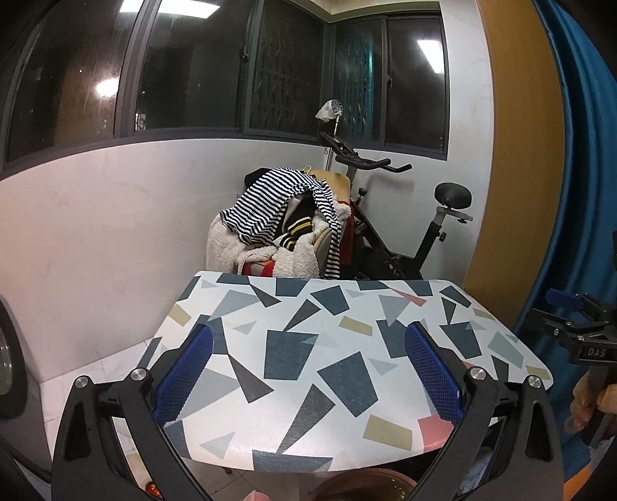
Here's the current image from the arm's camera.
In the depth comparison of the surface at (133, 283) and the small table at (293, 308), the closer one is the small table at (293, 308).
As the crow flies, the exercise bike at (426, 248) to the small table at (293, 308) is 0.868 m.
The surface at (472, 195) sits 1.111 m from the camera.
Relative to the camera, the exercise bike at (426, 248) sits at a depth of 1.151 m.
